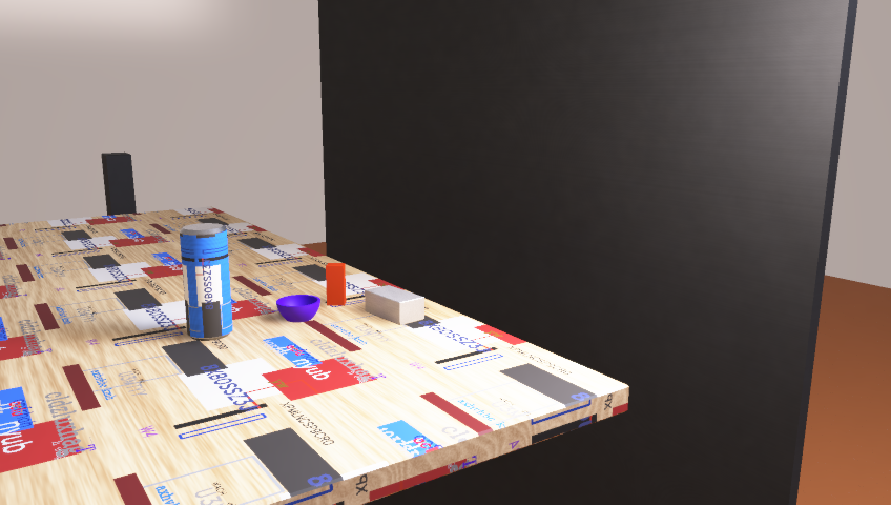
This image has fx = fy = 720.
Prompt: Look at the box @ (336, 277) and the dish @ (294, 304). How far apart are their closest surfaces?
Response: Approximately 3.4 cm

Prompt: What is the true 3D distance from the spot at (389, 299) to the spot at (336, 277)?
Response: Approximately 10.3 cm

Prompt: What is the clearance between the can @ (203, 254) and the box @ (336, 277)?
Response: Approximately 14.7 cm

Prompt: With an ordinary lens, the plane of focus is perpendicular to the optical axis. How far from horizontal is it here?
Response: Approximately 77 deg

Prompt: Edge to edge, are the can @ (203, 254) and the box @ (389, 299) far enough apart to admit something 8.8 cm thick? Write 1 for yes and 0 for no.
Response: 1

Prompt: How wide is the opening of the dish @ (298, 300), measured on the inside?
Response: Approximately 5.0 cm

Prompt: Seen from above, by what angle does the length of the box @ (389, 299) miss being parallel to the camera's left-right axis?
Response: Approximately 49 deg

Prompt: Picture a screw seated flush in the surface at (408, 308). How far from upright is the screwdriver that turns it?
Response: Approximately 90 deg

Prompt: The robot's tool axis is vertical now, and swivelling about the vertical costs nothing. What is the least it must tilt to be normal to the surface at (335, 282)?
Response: Approximately 90 deg

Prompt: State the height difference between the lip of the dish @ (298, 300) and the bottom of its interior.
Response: Approximately 2.0 cm

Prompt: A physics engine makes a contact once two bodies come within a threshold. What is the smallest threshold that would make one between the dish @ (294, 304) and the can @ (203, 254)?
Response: Approximately 6.1 cm

